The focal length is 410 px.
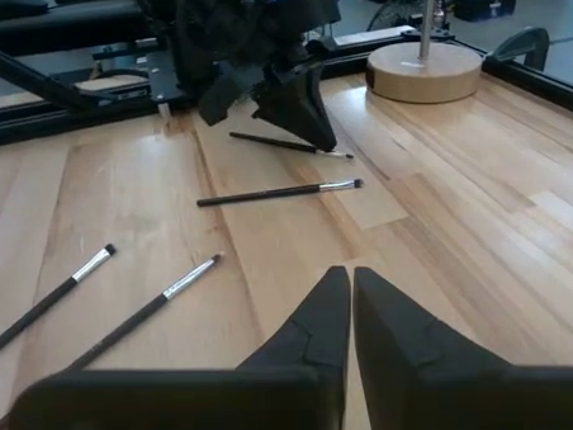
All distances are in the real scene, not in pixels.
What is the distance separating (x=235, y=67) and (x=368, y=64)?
249 millimetres

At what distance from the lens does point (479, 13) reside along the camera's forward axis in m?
3.460

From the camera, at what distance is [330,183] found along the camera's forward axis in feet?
1.182

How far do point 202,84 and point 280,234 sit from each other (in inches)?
11.21

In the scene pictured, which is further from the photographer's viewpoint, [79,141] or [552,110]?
[79,141]

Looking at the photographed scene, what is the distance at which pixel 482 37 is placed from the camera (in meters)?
3.178

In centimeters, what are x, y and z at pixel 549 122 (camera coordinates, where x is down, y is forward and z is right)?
(-9.6, 41.0, 27.4)

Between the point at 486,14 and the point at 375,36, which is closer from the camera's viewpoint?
the point at 375,36

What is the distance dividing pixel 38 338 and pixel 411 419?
0.265 metres

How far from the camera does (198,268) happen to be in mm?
290

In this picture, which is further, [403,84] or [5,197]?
[403,84]

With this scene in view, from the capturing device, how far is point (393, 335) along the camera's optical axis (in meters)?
0.069

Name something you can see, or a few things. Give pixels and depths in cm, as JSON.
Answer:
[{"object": "thin dark brush", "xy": [271, 143], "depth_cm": 42.5}]

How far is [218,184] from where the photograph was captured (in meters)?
0.377

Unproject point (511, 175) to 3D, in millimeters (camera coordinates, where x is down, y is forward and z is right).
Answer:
(-34, 343, 194)

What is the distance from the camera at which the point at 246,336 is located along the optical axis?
0.243 m

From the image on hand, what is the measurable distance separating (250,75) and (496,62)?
1.177 feet

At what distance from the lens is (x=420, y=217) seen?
31.2cm
